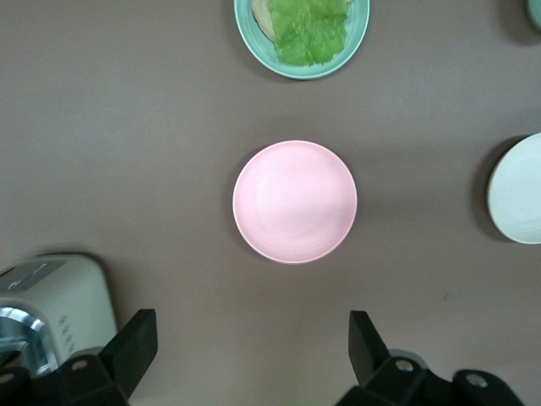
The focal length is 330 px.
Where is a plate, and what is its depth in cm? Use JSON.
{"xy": [296, 192], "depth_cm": 54.2}
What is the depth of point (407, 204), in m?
0.571
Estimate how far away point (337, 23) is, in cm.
47.3
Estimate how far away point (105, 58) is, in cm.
47.6
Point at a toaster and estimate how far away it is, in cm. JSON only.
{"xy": [57, 317], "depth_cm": 39.5}
